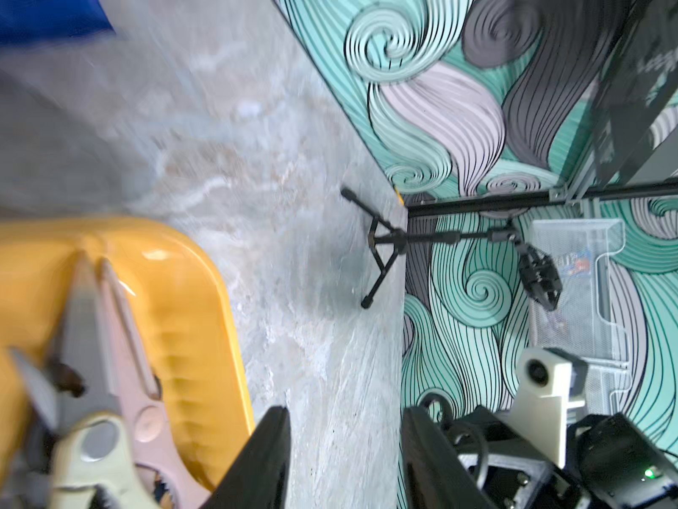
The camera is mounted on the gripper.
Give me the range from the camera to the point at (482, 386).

The point at (482, 386) appears at a camera distance of 69.7 centimeters.

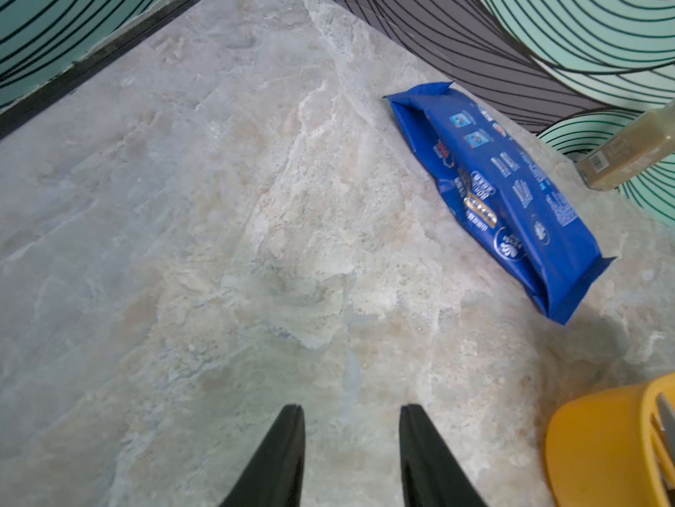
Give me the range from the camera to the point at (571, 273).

The point at (571, 273) appears at a camera distance of 23.8 centimeters.

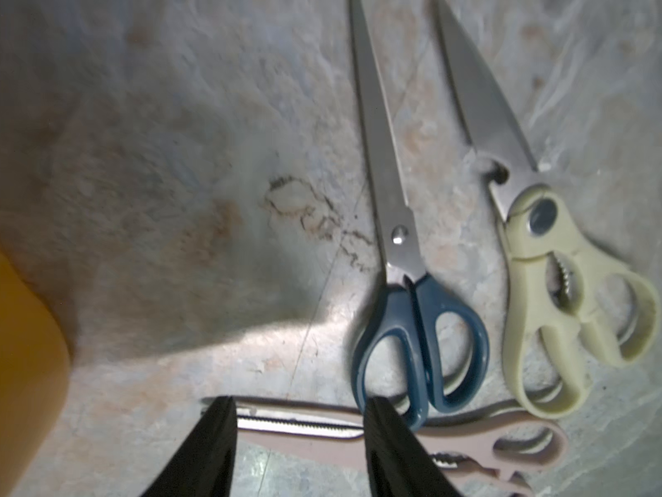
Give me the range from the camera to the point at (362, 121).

The point at (362, 121) appears at a camera distance of 10.8 centimeters.

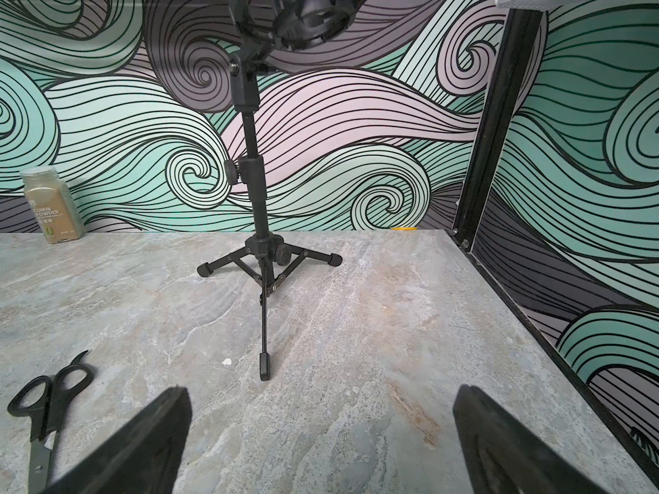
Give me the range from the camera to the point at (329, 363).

The point at (329, 363) appears at a camera distance of 26.6 centimeters.

